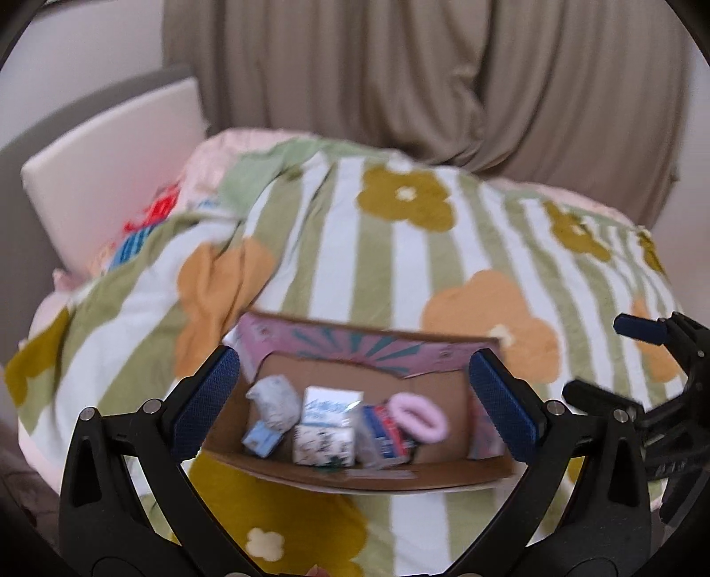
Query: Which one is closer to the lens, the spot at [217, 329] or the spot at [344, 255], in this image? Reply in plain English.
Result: I'd say the spot at [217, 329].
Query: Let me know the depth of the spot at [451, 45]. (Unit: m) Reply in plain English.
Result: 0.568 meters from the camera.
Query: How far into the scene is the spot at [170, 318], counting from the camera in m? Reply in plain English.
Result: It's roughly 0.305 meters from the lens.
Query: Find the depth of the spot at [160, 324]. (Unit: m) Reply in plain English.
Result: About 0.292 meters from the camera.
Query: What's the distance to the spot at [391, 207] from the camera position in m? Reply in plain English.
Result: Depth: 0.624 meters.
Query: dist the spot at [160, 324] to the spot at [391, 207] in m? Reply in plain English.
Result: The distance is about 0.526 meters.
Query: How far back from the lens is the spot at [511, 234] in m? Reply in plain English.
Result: Its depth is about 0.607 meters.
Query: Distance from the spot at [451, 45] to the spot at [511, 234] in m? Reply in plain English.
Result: It comes to 0.589 meters.
